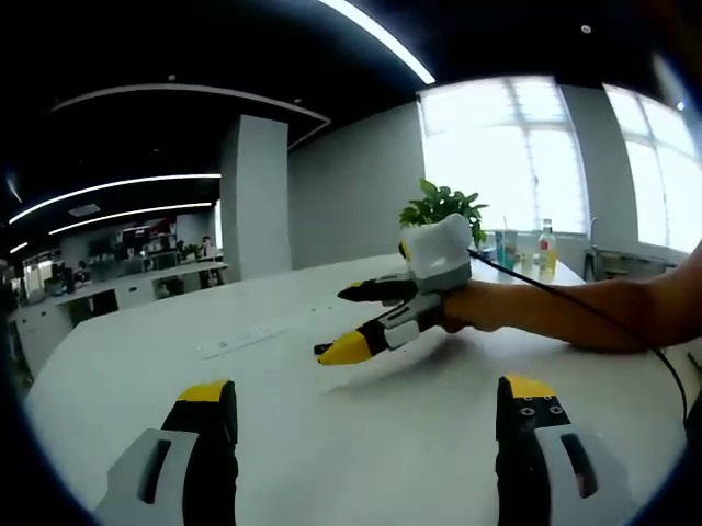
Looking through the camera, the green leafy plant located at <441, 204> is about 2.9 ft away.
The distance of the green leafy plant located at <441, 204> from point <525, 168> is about 5.3 ft.
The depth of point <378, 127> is 7.9 ft.
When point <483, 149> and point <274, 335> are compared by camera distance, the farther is point <483, 149>.
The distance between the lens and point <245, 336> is 1.1 ft.
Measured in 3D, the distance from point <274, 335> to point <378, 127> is 9.2 ft.
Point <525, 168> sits 5.3 ft from the camera.
